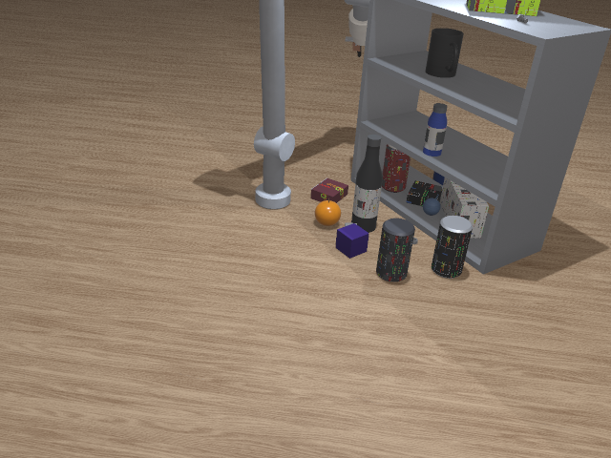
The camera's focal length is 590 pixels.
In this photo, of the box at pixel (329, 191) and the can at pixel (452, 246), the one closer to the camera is the can.
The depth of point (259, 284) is 1.2 m.
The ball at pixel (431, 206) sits 1.4 m from the camera.
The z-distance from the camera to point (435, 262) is 1.3 m.
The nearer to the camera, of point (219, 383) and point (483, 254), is point (219, 383).
